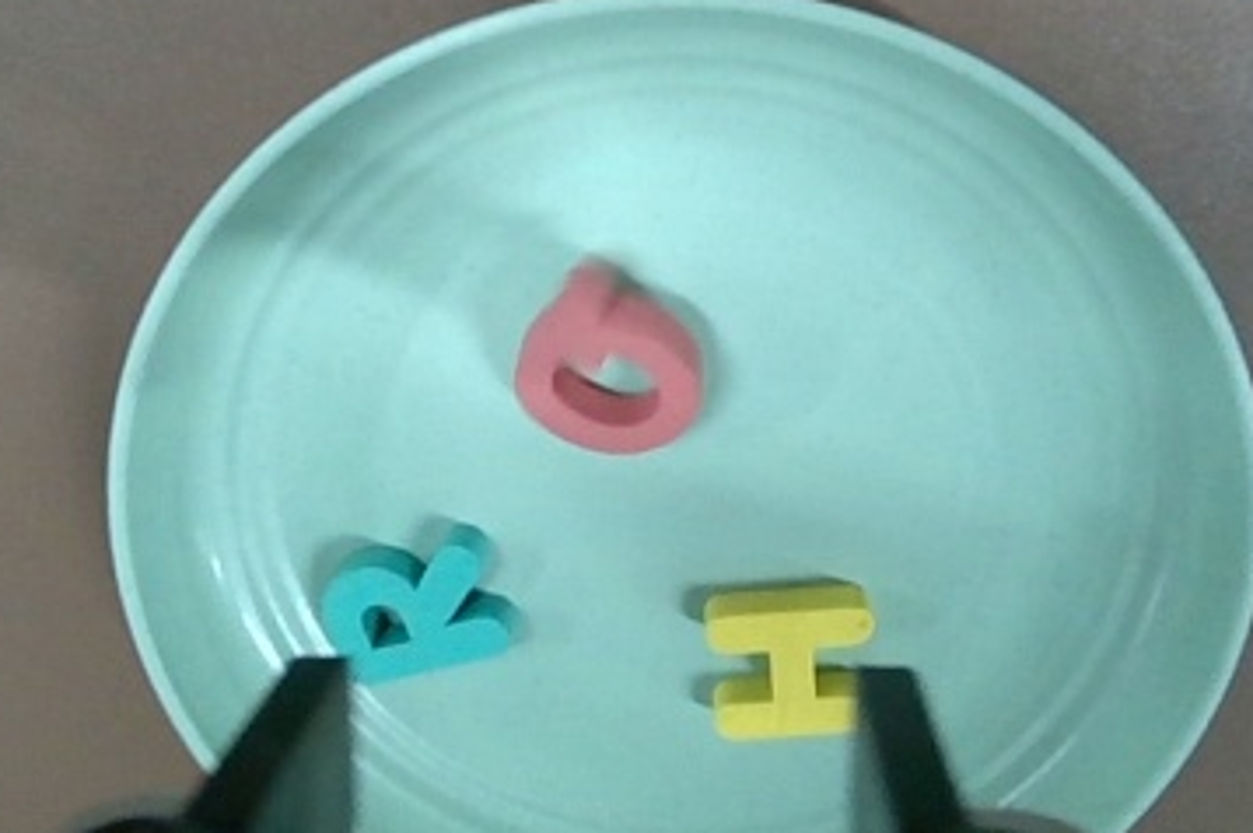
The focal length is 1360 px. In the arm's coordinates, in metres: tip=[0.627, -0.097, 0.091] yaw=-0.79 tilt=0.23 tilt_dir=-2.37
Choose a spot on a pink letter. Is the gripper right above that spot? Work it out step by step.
Pink letter: at (614, 362)
Spot straight below the gripper: (629, 450)
Gap right in the picture: about -0.002 m
Gap up in the picture: about 0.015 m
Picture right, in the arm's axes = (cos(yaw), sin(yaw)) = (cos(-0.79), sin(-0.79)) = (0.704, -0.710)
Picture up, in the arm's axes = (-sin(yaw), cos(yaw)) = (0.710, 0.704)
Move = gap right * picture right + gap up * picture up = -0.002 * (0.704, -0.710) + 0.015 * (0.710, 0.704) = (0.009, 0.012) m
Goal = tip + move = (0.627, -0.097) + (0.009, 0.012) = (0.636, -0.085) m
Length of the move = sqrt(0.009^2 + 0.012^2) = 0.015 m
Lined up (within 0.02 m)? 0.015 < 0.02, so yes
